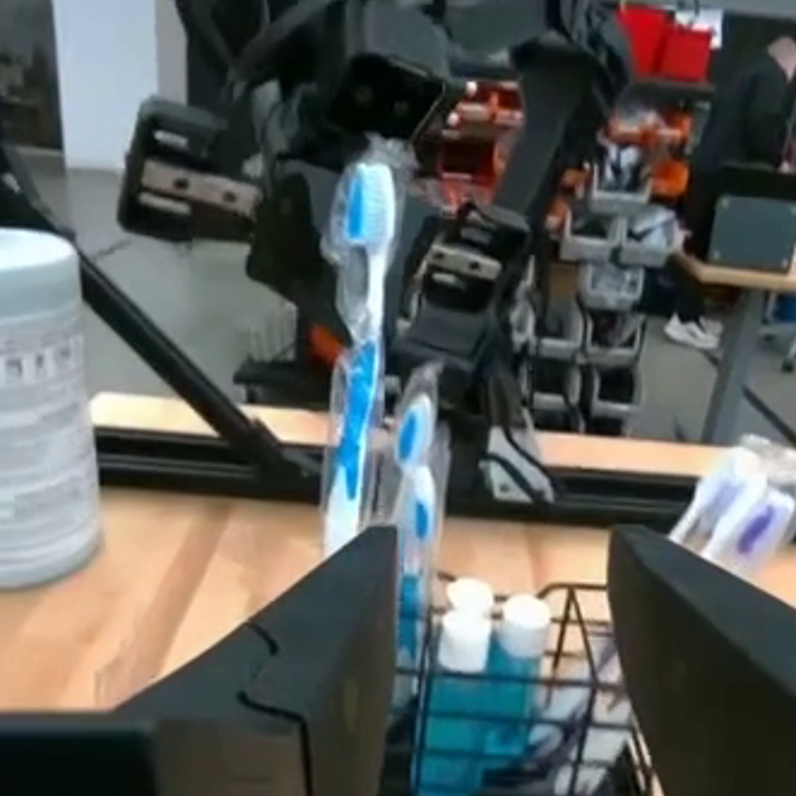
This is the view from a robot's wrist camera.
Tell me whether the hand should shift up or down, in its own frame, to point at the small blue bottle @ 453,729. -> down
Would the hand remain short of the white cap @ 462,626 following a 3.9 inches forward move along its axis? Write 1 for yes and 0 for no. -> 1
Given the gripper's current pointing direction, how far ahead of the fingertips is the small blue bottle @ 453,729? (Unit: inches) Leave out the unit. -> 6.9
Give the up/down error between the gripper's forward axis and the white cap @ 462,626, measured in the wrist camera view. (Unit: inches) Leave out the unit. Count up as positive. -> -6.1
